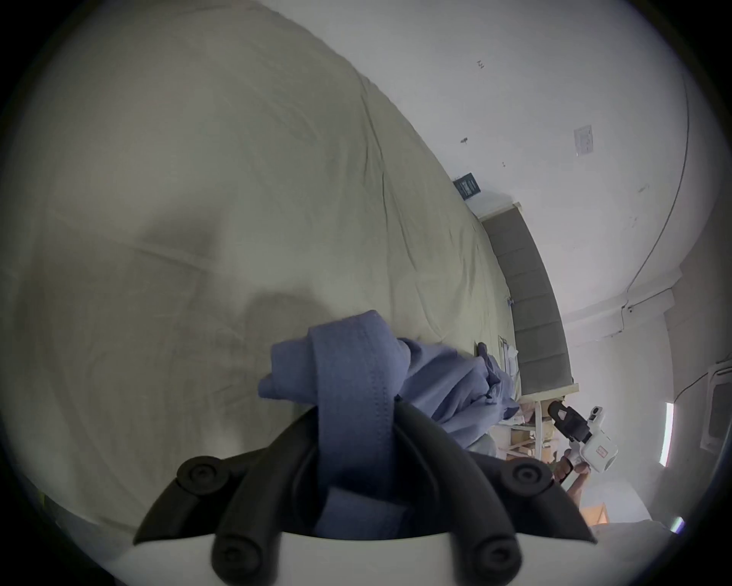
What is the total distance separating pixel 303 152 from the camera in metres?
0.183

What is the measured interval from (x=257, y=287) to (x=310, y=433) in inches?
3.57

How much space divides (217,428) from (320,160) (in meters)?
0.245

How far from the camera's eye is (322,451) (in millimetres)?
63

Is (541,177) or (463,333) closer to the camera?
(463,333)

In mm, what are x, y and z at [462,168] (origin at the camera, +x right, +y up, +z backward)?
(558, 731, -1047)

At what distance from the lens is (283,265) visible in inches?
5.50

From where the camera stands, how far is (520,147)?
32.86 inches

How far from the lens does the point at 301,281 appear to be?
0.148m

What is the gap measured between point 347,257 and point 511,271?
47.81 inches

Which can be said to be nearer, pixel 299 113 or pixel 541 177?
pixel 299 113

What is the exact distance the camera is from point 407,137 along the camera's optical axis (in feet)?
1.802

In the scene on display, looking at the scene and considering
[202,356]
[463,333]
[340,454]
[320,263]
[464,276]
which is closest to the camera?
[340,454]

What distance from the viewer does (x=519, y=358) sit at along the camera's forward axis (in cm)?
88.3

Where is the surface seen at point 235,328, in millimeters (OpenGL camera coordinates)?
(-73, -19, -105)

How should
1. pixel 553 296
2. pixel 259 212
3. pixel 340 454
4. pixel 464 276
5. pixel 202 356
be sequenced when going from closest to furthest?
pixel 340 454
pixel 202 356
pixel 259 212
pixel 464 276
pixel 553 296

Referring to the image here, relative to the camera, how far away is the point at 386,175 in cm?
31.7

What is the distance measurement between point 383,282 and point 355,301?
5.1 centimetres

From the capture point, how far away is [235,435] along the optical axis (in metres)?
0.085

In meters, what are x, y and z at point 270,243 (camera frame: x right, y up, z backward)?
(-0.065, 0.034, -0.136)

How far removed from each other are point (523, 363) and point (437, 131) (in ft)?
4.063

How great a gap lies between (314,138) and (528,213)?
5.634ft

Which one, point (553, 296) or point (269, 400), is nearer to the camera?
point (269, 400)
